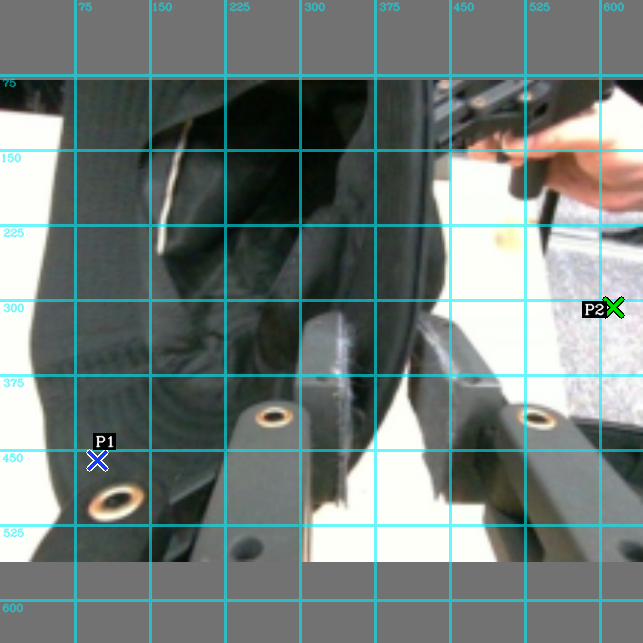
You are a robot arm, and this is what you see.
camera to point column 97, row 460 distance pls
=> approx. 0.228 m
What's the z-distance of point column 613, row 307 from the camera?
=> approx. 1.132 m
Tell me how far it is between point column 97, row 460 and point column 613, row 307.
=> approx. 1.281 m
